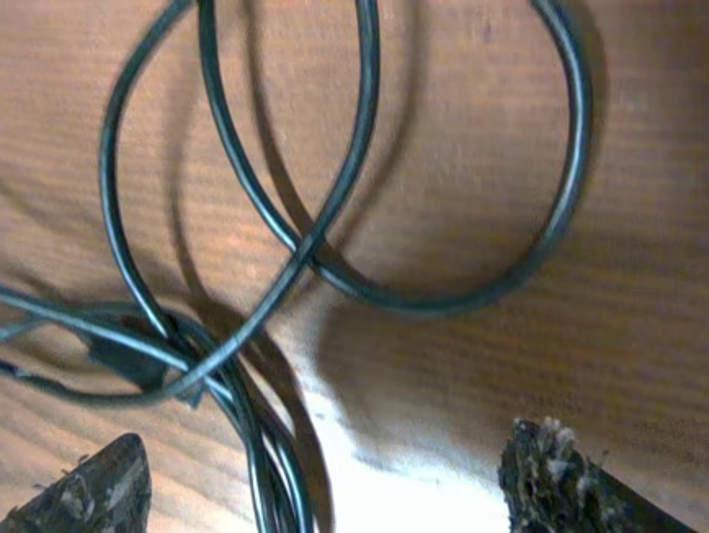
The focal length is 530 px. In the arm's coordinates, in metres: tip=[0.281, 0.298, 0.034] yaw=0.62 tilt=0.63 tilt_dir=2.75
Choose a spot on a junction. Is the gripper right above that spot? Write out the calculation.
Junction: pixel (149, 353)
Going straight down, the gripper lands at: (375, 445)
Offset right in the image ≈ -0.067 m
Offset up in the image ≈ 0.022 m
Image right, in the arm's axes = (cos(yaw), sin(yaw)) = (cos(0.62), sin(0.62)) = (0.814, 0.581)
Image up, in the arm's axes = (-sin(yaw), cos(yaw)) = (-0.581, 0.814)
Move = offset right × image right + offset up × image up = -0.067 × (0.814, 0.581) + 0.022 × (-0.581, 0.814) = (-0.067, -0.021) m
Target = tip + move = (0.281, 0.298) + (-0.067, -0.021) = (0.214, 0.277) m
Distance to move = √((-0.067)² + (-0.021)²) = 0.070 m
Lined up (within 0.02 m)? 0.070 ≥ 0.02, so no
